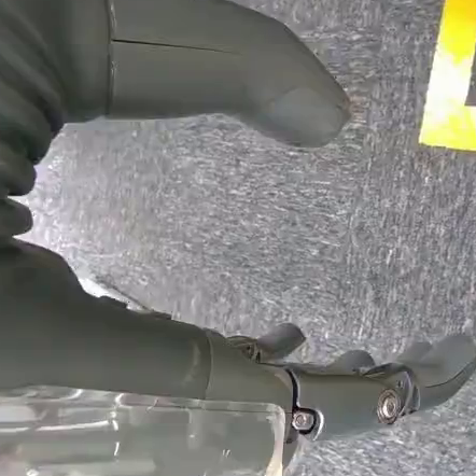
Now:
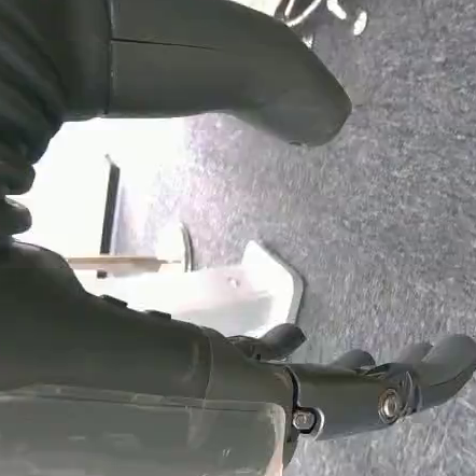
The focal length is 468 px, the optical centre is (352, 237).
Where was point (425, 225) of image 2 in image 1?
[267, 239]
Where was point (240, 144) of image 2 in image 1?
[60, 173]
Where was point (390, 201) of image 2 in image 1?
[231, 220]
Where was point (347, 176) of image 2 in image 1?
[185, 198]
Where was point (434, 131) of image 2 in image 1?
[268, 149]
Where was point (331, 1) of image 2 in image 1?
hidden
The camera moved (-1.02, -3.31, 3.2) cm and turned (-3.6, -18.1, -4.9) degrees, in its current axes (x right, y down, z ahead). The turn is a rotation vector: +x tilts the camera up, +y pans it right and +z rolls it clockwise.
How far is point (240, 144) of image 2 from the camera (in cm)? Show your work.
Same point in image 1: (60, 173)
Lens distortion: small
With the camera's turn undone = (60, 173) rotated by (3.6, 18.1, 4.9) degrees = (241, 136)
Parallax in y = 136 - 144 = -8 px, too small to triangulate
Depth ≈ 154.3 cm
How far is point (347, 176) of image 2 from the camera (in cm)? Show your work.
Same point in image 1: (185, 198)
Lens distortion: small
With the camera's turn undone = (185, 198) rotated by (3.6, 18.1, 4.9) degrees = (344, 164)
Parallax in y = 164 - 176 = -12 px
Pixels from centre = 164 - 237 = -73 px
Depth = (focal length · move down - pixels from centre · move ahead) / parallax = (468 · (-3.31) - (-73) · 3.2) / (-12) = (-1549.08 - (-233.6)) / (-12) = -1315.48 / (-12) = 109.6 cm
